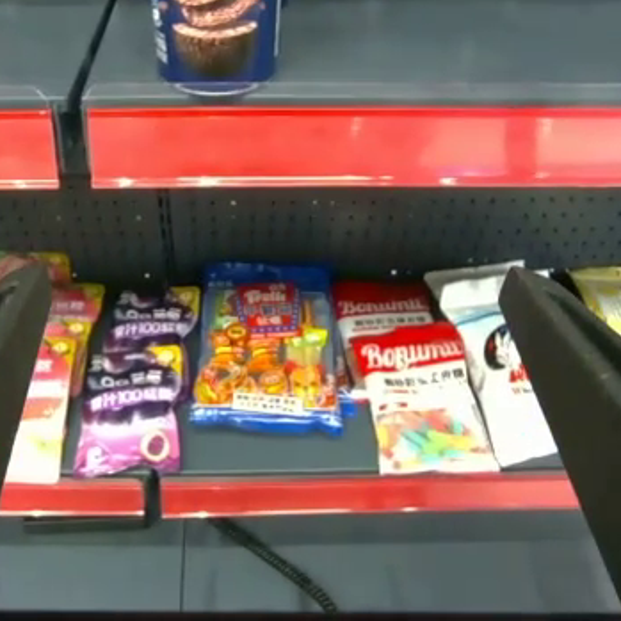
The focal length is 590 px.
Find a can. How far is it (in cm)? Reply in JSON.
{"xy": [214, 15], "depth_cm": 27.3}
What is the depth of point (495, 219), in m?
0.745
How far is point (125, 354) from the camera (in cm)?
69.1
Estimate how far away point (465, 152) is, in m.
0.304
